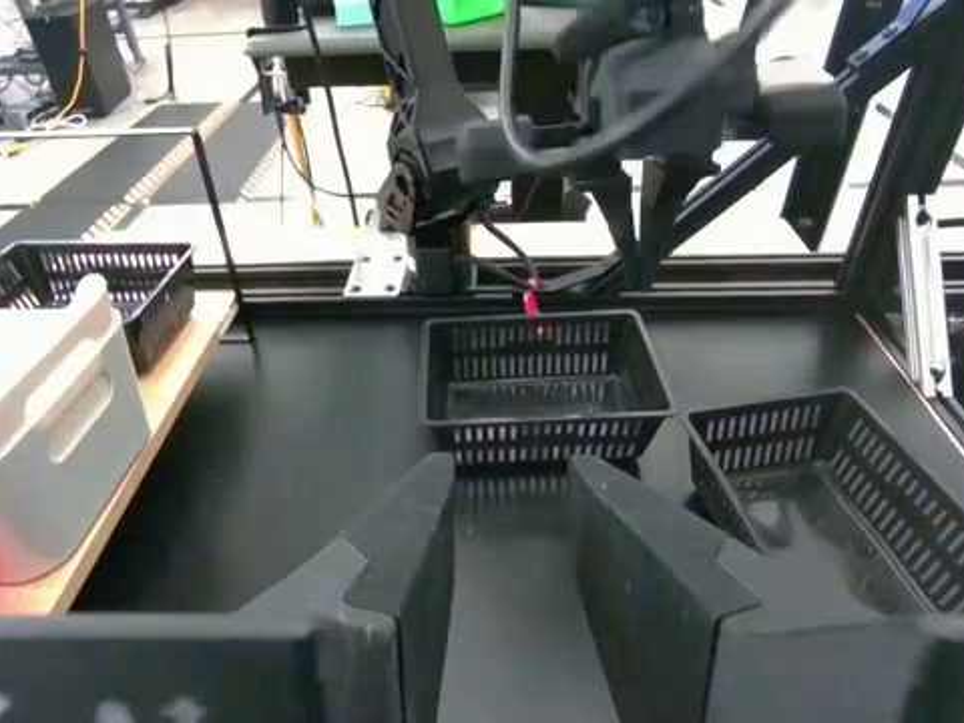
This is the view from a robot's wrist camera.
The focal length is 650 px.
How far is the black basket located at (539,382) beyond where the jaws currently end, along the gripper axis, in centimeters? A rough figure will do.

Only counting the approach direction, the black basket located at (539,382) is forward of the fingertip plane by 36 cm.

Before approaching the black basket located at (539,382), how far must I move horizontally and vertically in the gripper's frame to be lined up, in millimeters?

The alignment correction needed for the black basket located at (539,382) in the gripper frame is 53 mm to the right and 124 mm down.

